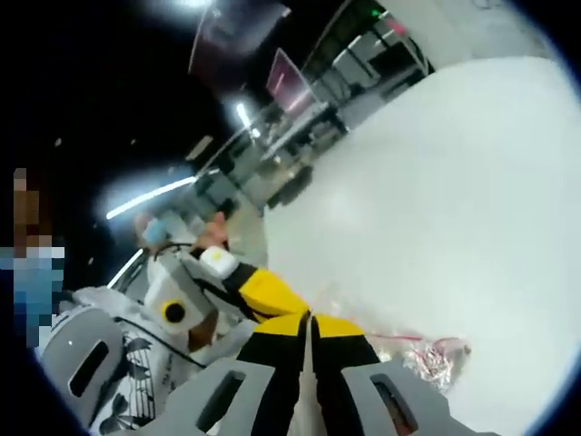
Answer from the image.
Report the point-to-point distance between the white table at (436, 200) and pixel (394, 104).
That's roughly 58.8 cm.
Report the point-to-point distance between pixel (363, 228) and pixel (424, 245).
That's roughly 8.2 cm.
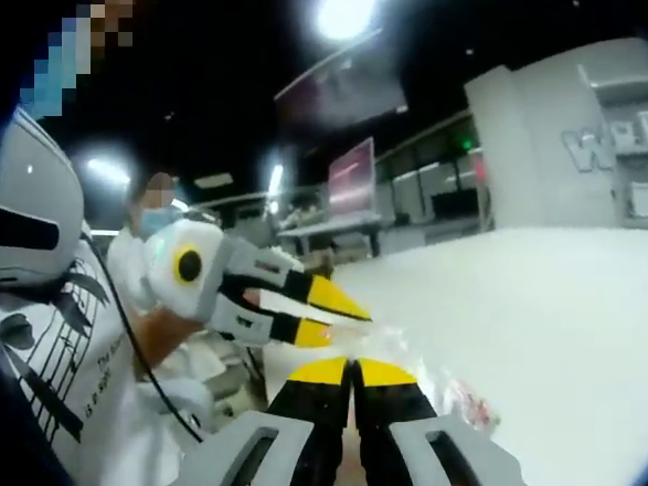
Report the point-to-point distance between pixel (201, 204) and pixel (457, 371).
That's roughly 491.9 cm.
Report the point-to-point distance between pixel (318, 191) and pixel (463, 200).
That's roughly 264.2 cm.
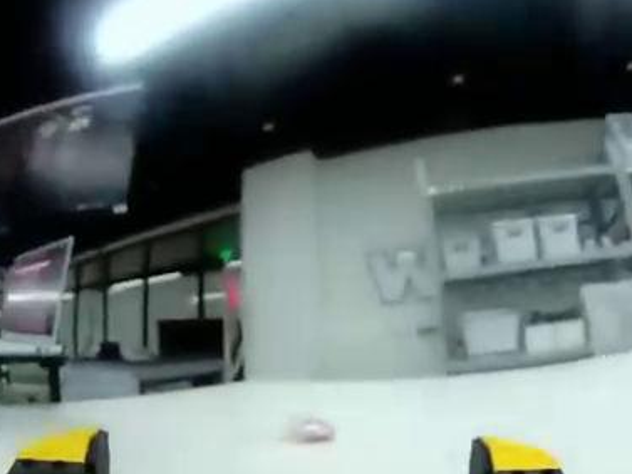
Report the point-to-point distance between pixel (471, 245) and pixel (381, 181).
That's roughly 116.9 cm.
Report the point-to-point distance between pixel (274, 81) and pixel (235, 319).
That's roughly 200.2 cm.
